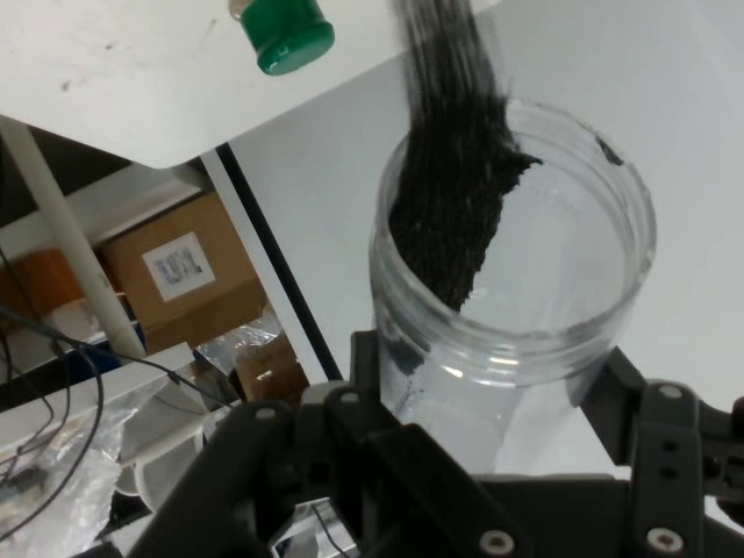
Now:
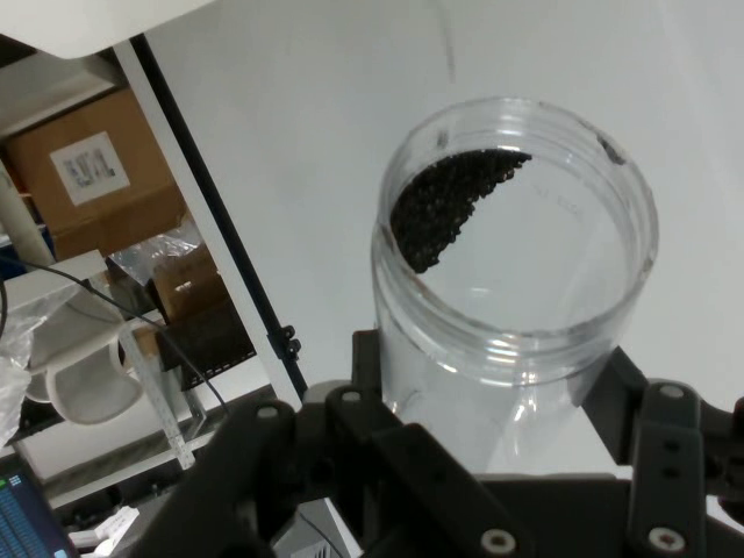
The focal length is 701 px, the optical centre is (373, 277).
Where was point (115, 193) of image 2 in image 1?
[202, 288]
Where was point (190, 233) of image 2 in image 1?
[270, 323]
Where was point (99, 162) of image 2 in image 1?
[187, 260]
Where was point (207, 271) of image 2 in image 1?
[287, 360]
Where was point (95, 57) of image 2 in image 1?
[185, 166]
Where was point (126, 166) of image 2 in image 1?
[211, 263]
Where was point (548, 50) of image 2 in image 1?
[611, 131]
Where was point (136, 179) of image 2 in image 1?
[221, 274]
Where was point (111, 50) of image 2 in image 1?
[198, 159]
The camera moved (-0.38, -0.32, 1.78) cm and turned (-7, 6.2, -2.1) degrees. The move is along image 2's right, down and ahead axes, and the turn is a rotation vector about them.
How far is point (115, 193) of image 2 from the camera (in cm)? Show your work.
In image 1: (202, 288)
Lens distortion: small
Without the rotation = (202, 288) rotated by (7, -6.2, 2.1) degrees = (119, 193)
Disparity in x = 119 - 115 = 4 px, too small to triangulate
Estimated depth: about 119.5 cm
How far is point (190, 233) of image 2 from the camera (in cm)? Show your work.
In image 1: (270, 323)
Lens distortion: small
Without the rotation = (270, 323) rotated by (7, -6.2, 2.1) degrees = (191, 232)
Disparity in x = 191 - 190 = 1 px, too small to triangulate
Estimated depth: about 124.3 cm
